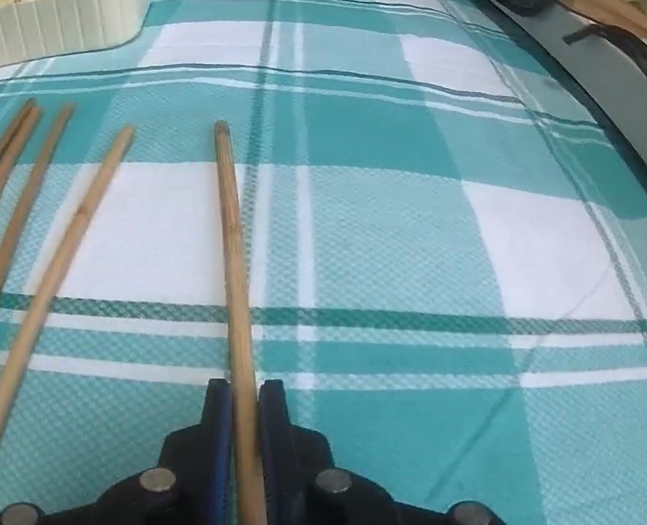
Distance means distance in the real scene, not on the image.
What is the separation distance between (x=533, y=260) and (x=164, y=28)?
0.941 ft

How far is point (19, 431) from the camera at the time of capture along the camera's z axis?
0.332ft

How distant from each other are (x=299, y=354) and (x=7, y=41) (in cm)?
28.8

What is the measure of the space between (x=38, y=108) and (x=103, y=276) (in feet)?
0.43

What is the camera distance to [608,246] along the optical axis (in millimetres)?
194

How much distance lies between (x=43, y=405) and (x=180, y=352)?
0.05 metres

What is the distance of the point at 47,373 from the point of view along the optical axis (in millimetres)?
115

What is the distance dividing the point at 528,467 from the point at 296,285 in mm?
100

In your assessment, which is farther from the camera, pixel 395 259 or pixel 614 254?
pixel 614 254

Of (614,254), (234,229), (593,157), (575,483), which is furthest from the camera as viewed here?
(593,157)

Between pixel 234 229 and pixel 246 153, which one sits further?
pixel 246 153

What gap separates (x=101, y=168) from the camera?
0.17 meters

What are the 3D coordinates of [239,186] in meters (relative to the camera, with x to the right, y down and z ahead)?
(-0.034, -0.031, 0.180)

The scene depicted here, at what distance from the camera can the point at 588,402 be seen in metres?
0.14

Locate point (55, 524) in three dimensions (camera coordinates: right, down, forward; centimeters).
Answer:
(-4.3, 4.5, 5.6)

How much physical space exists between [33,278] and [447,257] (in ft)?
0.51

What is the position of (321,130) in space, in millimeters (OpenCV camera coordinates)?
(0, -64, 213)

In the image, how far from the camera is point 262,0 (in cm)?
33.7

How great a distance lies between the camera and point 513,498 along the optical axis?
113 millimetres

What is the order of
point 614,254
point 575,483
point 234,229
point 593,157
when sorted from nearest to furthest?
1. point 575,483
2. point 234,229
3. point 614,254
4. point 593,157

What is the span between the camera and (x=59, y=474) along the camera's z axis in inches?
3.82

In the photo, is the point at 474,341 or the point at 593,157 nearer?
the point at 474,341

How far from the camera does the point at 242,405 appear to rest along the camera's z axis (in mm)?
119
